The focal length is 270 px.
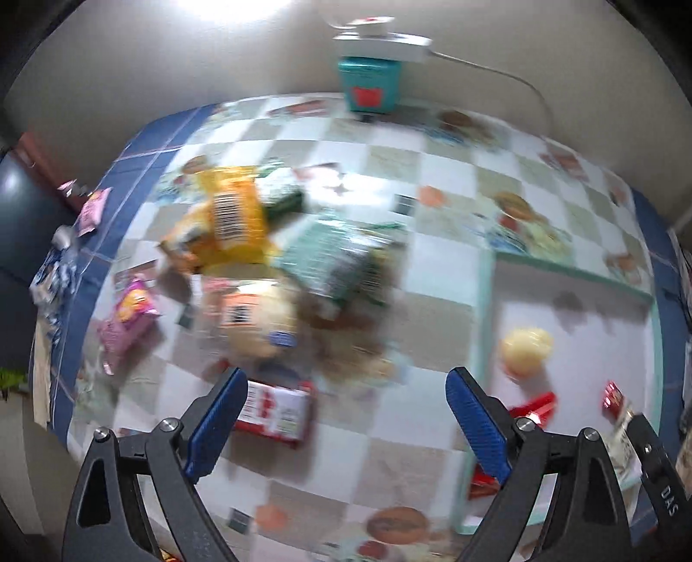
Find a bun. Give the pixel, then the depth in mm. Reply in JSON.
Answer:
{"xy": [260, 324], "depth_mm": 181}

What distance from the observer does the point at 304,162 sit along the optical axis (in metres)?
0.290

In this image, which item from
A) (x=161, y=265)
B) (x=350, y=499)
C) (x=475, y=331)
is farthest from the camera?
(x=161, y=265)

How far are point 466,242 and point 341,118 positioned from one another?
0.837ft

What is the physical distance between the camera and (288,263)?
0.629 ft

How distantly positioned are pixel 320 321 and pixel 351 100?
12.47 inches

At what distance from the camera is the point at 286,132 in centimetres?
31.9

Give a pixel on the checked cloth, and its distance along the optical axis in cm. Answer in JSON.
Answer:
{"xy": [433, 173], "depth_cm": 26.9}

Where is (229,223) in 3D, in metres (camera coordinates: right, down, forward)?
(-0.096, -0.061, 0.200)

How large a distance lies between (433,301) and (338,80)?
0.389 meters

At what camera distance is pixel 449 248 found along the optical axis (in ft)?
0.769

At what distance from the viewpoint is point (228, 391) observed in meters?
0.093

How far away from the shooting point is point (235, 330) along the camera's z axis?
179mm

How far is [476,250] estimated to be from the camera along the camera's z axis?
0.232 meters

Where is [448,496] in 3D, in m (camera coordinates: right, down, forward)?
(0.085, 0.163, 0.159)

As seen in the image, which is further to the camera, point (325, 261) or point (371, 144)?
point (371, 144)

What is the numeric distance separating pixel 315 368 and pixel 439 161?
27.0 cm

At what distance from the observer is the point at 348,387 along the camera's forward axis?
0.201 m

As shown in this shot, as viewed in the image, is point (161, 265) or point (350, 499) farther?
point (161, 265)

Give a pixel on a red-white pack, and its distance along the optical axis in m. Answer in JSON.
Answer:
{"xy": [277, 411], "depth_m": 0.173}
